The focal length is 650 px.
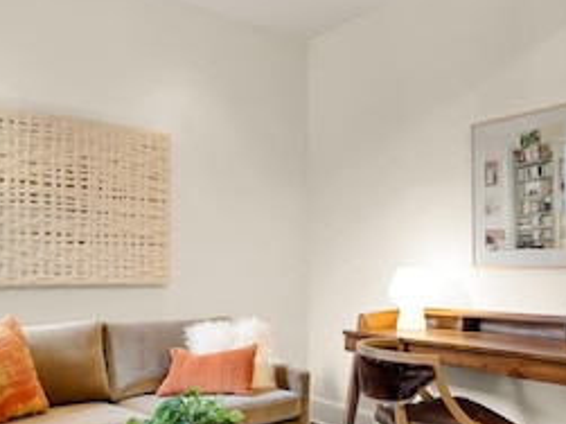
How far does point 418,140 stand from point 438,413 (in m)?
1.79

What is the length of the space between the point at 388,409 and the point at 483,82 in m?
1.90

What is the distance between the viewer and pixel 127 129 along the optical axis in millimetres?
3928

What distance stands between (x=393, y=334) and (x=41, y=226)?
195 centimetres

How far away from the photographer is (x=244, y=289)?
14.4 ft

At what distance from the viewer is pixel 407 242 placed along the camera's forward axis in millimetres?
3923

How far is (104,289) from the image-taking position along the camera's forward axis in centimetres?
381

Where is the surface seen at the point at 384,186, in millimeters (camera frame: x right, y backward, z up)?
(657, -4119, 151)

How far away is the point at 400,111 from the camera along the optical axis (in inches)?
160

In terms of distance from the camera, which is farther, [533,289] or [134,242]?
[134,242]

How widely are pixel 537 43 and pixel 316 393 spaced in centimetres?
266

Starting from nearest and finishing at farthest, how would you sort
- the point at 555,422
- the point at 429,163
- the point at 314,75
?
the point at 555,422, the point at 429,163, the point at 314,75

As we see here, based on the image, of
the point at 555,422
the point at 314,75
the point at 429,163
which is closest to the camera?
the point at 555,422

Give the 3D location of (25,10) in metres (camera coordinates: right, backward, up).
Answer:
(-1.36, -3.69, 1.06)

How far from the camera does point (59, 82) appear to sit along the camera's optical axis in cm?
376

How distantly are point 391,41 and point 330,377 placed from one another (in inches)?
89.1

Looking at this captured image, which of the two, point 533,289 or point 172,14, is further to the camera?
point 172,14

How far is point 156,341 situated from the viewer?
357 centimetres

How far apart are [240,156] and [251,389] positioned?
1700mm

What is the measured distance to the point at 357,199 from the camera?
4322 millimetres

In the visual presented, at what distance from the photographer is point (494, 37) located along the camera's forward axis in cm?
350

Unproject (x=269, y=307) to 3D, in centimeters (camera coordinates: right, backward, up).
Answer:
(-8, -448, -68)
